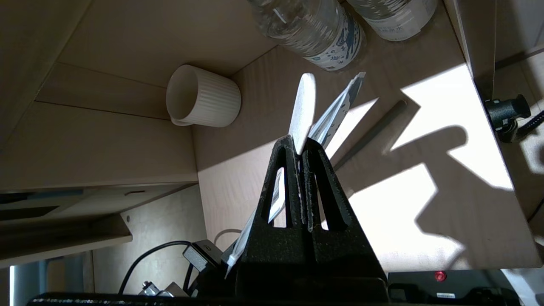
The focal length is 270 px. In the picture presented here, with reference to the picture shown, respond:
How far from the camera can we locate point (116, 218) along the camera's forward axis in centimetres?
225.6

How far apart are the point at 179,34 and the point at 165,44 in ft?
0.10

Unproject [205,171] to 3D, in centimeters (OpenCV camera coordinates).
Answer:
(-14.2, 3.5, 58.6)

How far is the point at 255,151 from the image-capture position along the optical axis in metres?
0.48

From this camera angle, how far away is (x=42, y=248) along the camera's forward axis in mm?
2191

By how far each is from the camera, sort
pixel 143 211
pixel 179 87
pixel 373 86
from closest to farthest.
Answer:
pixel 373 86, pixel 179 87, pixel 143 211

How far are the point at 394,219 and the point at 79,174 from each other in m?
0.45

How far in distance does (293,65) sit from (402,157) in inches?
8.57

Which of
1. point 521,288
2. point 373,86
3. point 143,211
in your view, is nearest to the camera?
point 521,288

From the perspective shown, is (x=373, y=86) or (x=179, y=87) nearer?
(x=373, y=86)

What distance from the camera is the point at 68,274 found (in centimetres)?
260.9

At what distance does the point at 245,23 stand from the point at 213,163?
0.28 metres

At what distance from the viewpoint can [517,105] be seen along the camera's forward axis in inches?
11.08

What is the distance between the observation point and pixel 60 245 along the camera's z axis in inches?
87.31

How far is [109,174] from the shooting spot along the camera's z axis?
452 millimetres

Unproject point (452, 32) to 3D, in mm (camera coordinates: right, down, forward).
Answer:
(188, -127, 282)

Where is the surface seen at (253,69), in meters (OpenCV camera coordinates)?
(-0.034, -0.153, 0.494)

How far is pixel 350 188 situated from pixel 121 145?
0.40 metres

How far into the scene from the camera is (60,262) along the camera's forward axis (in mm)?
2600

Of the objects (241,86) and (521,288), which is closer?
(521,288)

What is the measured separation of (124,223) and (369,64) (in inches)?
93.80

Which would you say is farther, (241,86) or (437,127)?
(241,86)

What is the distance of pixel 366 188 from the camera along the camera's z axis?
1.118 ft
